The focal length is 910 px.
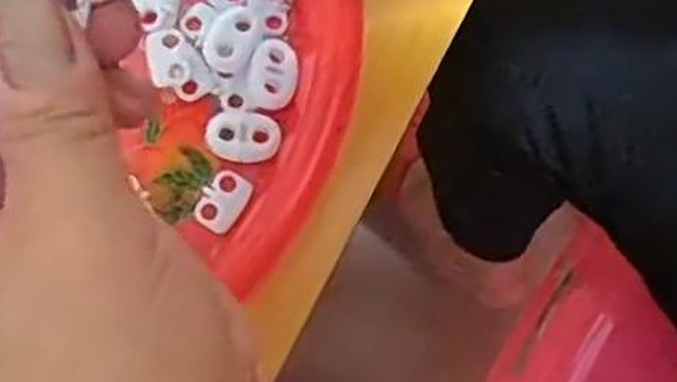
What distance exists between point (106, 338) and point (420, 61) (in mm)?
184

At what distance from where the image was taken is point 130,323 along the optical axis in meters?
0.16

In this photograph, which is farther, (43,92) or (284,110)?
(284,110)

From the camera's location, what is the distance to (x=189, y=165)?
278 mm

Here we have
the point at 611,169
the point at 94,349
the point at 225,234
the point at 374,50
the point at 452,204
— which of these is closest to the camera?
the point at 94,349

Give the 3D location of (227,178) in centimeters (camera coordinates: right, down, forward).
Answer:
(-3.4, -0.4, 27.6)

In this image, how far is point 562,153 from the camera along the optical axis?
0.39 meters

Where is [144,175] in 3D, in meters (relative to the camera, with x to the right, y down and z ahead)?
(-0.059, -0.005, 0.276)

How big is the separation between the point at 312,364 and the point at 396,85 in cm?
42.4

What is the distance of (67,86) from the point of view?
174 mm

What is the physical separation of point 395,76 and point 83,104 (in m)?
0.16

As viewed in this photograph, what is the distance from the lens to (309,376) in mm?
699

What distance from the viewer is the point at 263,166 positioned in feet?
0.91

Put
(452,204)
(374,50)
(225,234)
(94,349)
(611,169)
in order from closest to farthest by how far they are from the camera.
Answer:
(94,349) → (225,234) → (374,50) → (611,169) → (452,204)

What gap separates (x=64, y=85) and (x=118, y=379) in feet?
0.19

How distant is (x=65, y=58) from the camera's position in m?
0.17

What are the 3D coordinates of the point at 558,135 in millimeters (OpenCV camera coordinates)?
(91, -23, 383)

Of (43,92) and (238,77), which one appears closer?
(43,92)

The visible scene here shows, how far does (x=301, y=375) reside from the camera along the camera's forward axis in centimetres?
69.7

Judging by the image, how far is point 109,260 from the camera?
0.16m

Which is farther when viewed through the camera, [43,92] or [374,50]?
[374,50]
